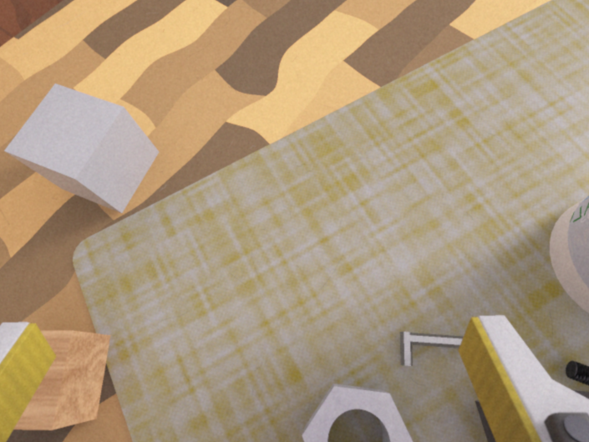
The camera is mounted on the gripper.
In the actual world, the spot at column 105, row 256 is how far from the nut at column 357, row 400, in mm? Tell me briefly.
About 146 millimetres.
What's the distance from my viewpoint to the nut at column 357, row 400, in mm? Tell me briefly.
Roughly 150 millimetres.
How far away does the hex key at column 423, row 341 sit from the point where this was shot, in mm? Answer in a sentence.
Its depth is about 170 millimetres.
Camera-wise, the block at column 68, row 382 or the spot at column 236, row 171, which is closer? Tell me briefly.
The block at column 68, row 382.
